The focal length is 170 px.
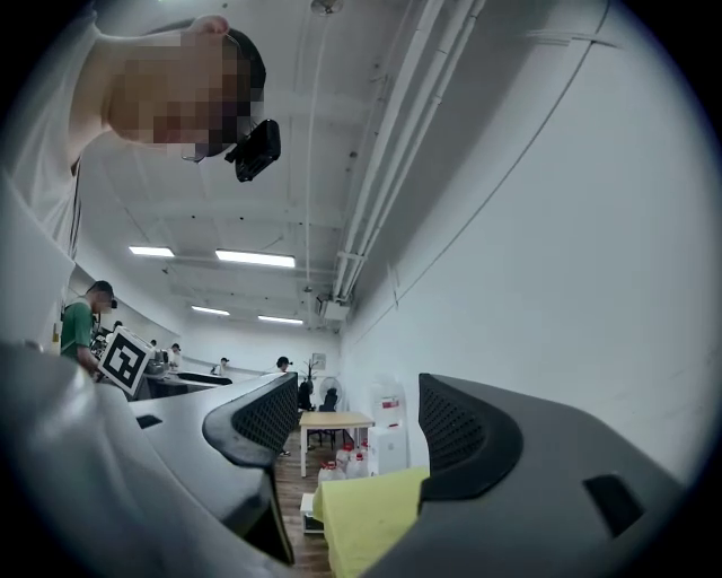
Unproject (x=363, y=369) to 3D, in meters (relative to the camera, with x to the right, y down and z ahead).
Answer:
(0.040, 1.378, 2.766)

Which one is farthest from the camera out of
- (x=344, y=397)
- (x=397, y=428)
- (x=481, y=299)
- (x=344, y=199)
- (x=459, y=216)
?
(x=344, y=397)

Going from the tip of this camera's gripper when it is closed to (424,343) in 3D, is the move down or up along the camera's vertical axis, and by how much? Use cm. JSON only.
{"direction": "down", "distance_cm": 38.7}

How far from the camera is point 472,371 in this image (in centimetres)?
80.9

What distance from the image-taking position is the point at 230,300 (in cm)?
426.0

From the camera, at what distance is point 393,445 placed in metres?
1.165

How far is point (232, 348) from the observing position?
443.9 centimetres

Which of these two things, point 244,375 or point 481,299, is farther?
point 244,375

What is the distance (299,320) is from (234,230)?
2717 mm

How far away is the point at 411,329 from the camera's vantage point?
1.544 metres

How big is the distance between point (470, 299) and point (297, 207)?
2564mm

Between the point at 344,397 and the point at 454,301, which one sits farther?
the point at 344,397

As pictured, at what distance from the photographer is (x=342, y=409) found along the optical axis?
3923 mm

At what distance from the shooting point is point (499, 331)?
697mm

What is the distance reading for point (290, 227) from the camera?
106.53 inches

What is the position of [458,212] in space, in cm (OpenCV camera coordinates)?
(69.2, -54.6, 106.4)

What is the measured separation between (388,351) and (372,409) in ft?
2.256

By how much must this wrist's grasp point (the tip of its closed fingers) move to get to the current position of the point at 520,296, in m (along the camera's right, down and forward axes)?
(0.726, -0.021, 0.501)

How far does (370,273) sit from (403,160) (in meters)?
2.057

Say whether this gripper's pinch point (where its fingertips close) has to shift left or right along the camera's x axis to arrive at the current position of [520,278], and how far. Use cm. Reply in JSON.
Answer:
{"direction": "right", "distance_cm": 73.5}

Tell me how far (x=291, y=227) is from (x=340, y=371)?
4.352 metres

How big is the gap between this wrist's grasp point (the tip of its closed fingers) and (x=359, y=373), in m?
3.286

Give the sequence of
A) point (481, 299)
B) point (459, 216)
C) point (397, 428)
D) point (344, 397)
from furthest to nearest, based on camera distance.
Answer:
1. point (344, 397)
2. point (397, 428)
3. point (459, 216)
4. point (481, 299)

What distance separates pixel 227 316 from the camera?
4792 mm

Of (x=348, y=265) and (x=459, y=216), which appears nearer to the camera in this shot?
(x=459, y=216)

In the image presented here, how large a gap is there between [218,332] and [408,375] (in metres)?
5.905

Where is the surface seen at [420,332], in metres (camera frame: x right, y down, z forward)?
(0.500, 0.368, 1.389)
